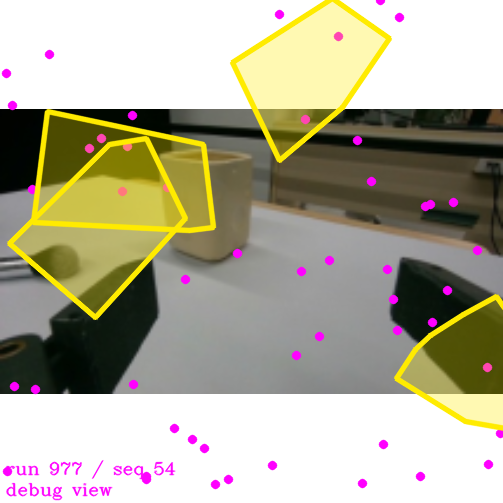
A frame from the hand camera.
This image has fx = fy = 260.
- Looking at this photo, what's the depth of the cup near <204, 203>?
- About 252 millimetres.
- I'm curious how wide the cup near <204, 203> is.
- About 97 millimetres.
